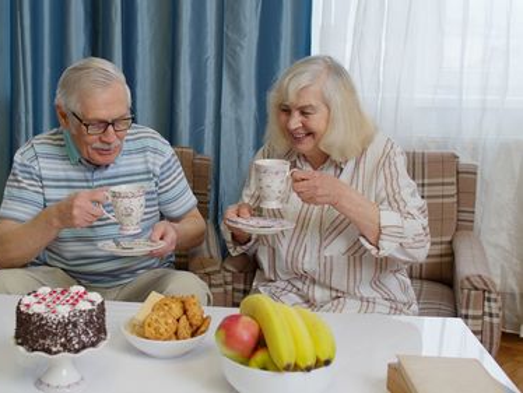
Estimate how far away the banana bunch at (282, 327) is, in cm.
123.3
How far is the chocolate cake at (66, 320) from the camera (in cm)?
126.7
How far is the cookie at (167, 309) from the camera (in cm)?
144.9
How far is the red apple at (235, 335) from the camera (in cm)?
126.8
